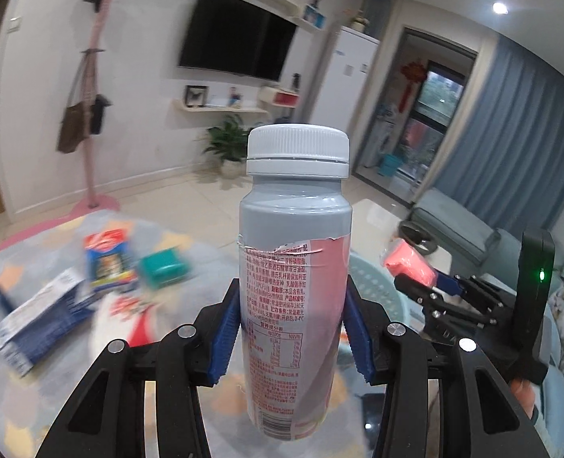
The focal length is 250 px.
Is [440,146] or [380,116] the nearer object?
[440,146]

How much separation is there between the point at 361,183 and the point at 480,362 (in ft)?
10.339

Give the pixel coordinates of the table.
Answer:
(20, 418)

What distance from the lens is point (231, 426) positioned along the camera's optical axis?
16.4cm

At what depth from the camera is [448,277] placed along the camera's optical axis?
211mm

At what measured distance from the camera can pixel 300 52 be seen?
205.5 centimetres

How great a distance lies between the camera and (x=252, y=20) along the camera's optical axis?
1.407 m

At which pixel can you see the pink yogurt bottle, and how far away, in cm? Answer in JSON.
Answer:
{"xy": [295, 277], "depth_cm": 8.6}

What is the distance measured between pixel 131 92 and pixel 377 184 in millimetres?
3001

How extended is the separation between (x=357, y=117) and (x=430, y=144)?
1.784m

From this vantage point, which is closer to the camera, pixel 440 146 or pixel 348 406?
pixel 348 406

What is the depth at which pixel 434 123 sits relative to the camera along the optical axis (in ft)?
10.772

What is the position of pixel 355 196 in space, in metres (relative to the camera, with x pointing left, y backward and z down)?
(-0.799, -2.597, -0.358)

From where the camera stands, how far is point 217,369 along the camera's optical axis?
6.9 centimetres

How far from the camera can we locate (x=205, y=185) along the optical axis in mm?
1902

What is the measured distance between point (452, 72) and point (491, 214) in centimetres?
258.8

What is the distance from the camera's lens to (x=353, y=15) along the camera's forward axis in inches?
75.10

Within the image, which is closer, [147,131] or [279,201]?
[279,201]

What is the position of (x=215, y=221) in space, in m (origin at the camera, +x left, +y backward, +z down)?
(0.437, -1.579, -0.046)
